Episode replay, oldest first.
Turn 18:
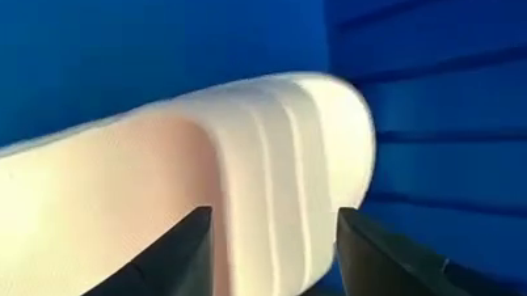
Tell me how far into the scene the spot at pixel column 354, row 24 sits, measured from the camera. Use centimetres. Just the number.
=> 23.1
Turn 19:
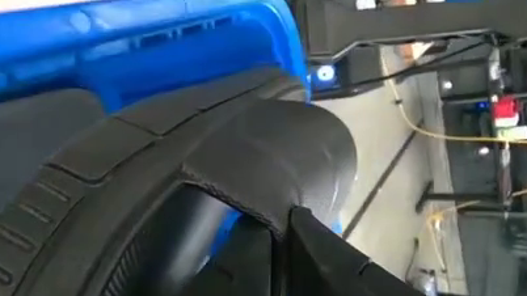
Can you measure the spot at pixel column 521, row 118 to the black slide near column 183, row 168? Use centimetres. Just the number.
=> 415.3
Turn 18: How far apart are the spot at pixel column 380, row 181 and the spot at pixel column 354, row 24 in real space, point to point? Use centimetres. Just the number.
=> 8.5
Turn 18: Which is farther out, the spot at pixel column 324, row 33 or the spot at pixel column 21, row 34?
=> spot at pixel column 324, row 33
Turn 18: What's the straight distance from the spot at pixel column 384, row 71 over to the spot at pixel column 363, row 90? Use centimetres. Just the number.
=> 1.6
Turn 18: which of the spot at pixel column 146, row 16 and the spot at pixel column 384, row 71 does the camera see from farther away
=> spot at pixel column 384, row 71
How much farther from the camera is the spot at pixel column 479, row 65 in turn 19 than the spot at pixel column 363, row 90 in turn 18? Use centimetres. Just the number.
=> 386.3
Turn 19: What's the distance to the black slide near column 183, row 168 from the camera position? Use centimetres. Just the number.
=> 10.8
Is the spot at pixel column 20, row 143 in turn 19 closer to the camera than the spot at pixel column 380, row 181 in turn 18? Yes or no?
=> No.
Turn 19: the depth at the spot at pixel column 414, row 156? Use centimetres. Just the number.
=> 426.2
